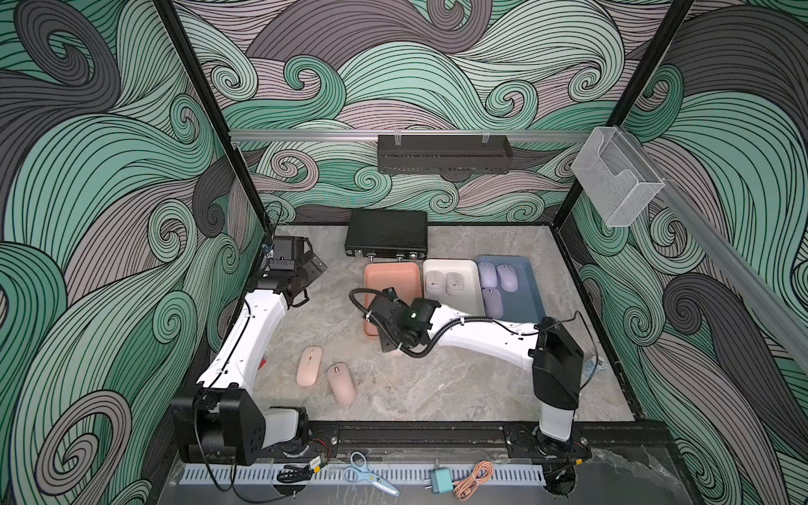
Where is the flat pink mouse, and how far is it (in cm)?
(308, 370), 85.1 cm
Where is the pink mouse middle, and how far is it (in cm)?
(342, 384), 81.9 cm
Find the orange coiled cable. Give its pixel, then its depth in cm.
(464, 489), 66.4 cm
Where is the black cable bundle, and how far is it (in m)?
(289, 474), 0.733 m
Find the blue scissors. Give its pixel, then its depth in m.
(359, 470), 0.706 m
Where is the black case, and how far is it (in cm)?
(406, 232), 115.1 cm
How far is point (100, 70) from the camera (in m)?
0.577
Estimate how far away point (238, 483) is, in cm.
69.6
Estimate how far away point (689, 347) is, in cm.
71.7
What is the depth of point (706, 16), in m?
0.676
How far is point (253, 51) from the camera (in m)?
0.811
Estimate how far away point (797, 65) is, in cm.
52.0
